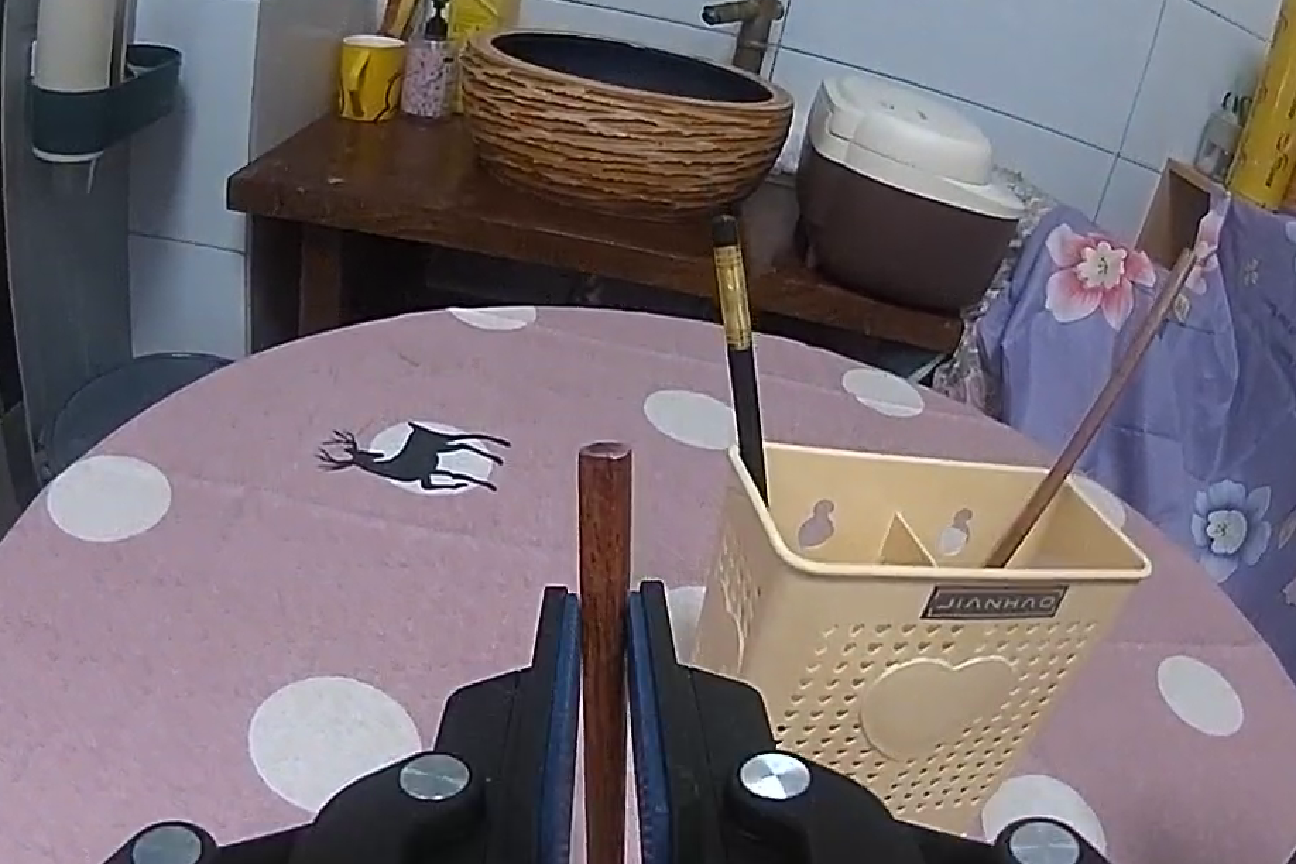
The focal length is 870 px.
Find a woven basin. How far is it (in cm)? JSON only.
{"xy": [623, 120], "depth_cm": 81.5}
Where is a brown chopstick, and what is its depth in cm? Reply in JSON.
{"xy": [604, 798], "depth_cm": 12.3}
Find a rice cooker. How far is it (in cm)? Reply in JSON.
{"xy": [900, 205], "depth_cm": 77.9}
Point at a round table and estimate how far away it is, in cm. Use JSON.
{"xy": [261, 572], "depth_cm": 39.0}
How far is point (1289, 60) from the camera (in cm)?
88.6
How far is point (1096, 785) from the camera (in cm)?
35.5
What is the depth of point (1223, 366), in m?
0.879
